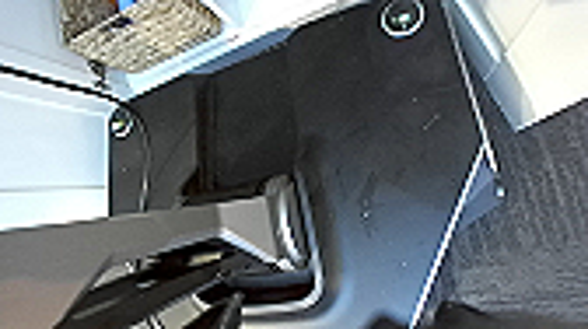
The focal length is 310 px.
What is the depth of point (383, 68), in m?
0.424
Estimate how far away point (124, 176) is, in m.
0.598
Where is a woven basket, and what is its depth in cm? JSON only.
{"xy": [145, 33], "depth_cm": 68.9}
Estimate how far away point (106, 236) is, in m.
0.193
